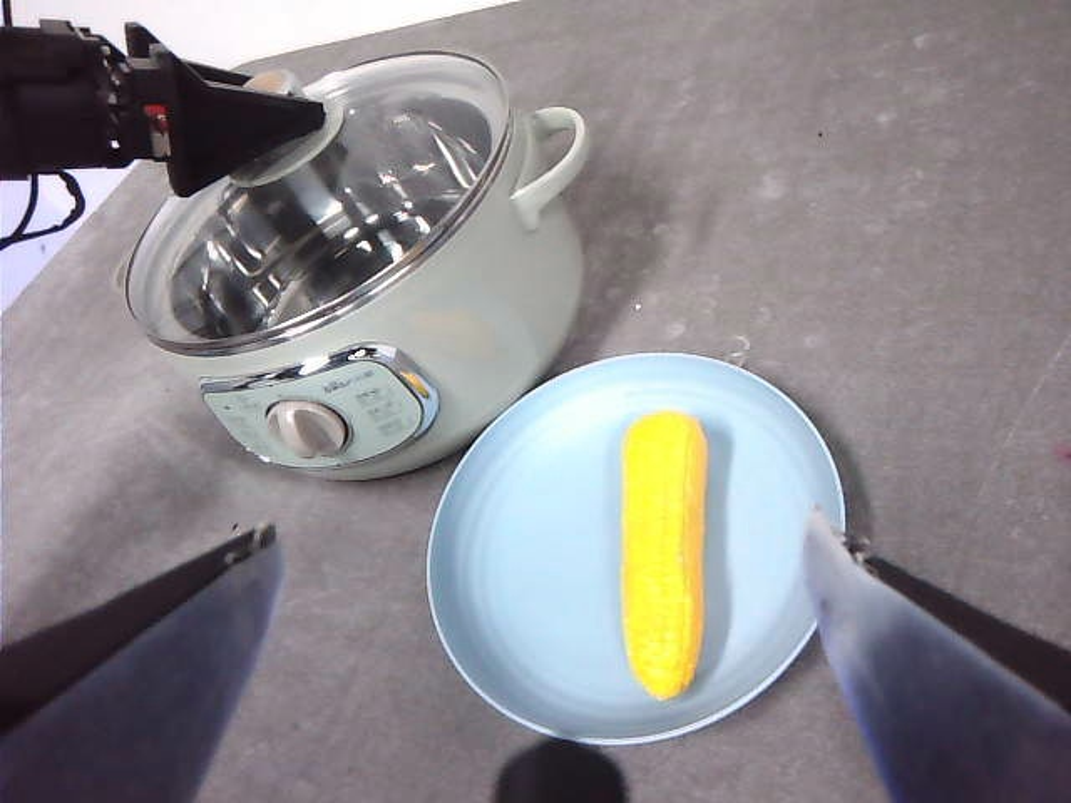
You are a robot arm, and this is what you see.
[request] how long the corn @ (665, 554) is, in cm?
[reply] Looks like 13.1cm.
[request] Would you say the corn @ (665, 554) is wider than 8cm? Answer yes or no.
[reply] no
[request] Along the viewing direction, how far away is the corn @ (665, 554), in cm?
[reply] It's about 32.2cm away.
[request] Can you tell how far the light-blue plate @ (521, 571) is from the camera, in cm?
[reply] Estimated at 38.2cm.
